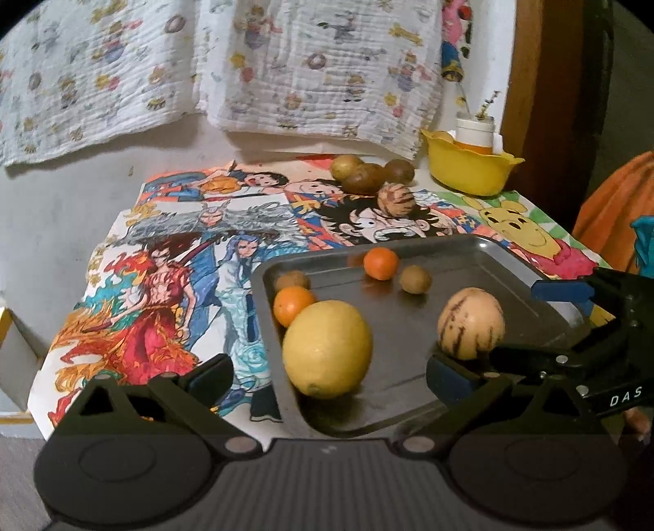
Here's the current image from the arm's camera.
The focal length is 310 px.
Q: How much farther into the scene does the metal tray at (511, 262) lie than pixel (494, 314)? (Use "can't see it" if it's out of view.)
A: 0.136 m
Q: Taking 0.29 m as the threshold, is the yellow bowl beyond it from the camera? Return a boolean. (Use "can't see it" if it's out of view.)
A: true
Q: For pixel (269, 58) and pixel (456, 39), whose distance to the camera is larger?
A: pixel (456, 39)
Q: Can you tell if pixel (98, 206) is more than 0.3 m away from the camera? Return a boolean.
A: true
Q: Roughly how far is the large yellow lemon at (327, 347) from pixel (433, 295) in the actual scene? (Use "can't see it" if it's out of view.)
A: 0.161 m
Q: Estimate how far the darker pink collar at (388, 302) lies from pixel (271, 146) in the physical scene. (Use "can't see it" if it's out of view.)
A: can't see it
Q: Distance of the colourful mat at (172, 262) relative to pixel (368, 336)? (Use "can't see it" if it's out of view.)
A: 0.216 m
